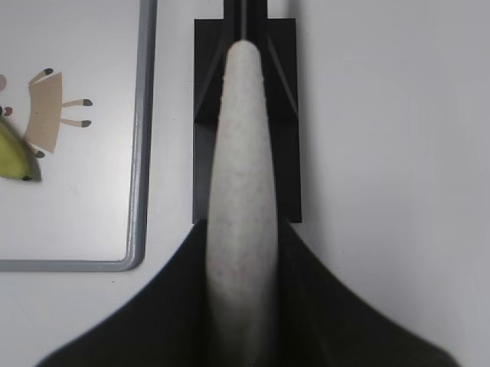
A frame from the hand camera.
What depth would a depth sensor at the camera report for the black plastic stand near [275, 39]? approx. 285 millimeters
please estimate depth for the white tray approx. 264 millimeters
